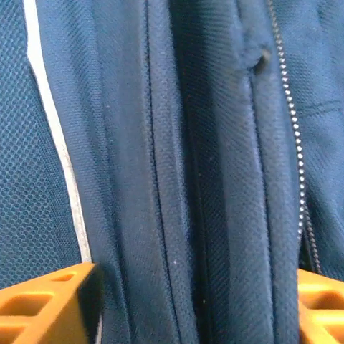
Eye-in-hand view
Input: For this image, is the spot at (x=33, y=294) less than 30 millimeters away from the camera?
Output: no
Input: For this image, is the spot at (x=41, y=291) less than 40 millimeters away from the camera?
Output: no
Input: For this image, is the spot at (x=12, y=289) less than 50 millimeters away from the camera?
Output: no
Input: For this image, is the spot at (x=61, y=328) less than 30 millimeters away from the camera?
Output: no
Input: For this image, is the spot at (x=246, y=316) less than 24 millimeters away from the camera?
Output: no
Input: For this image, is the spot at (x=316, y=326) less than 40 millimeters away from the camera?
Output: no
